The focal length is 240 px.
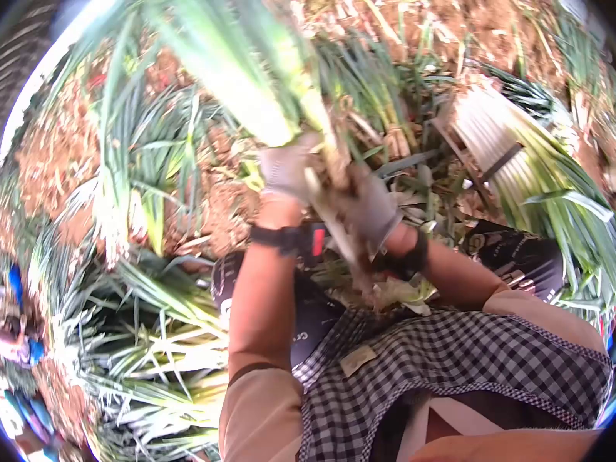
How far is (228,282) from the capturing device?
0.338 metres

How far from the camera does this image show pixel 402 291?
0.440 metres

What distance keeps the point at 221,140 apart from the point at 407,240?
96.0 centimetres

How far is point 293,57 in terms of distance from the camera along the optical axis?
32.4 cm

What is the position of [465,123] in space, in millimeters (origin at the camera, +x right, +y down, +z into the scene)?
(502, -340, 570)

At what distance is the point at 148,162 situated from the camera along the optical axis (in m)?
0.869

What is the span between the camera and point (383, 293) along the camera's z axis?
0.449m

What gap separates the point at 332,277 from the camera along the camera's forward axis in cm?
65.7

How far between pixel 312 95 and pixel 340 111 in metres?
0.509

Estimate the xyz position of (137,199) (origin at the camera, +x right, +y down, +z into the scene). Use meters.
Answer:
(-0.760, -0.143, 0.847)

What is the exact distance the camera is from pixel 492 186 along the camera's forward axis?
22.58 inches

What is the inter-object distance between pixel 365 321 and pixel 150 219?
3.052 feet

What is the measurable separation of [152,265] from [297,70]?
0.890m

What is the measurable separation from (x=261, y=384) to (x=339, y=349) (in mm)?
195

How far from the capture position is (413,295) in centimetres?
42.8

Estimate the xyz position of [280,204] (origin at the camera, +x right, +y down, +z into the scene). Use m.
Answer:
(-0.034, -0.032, 0.285)

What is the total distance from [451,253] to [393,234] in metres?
0.098

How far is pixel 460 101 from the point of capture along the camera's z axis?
21.04 inches
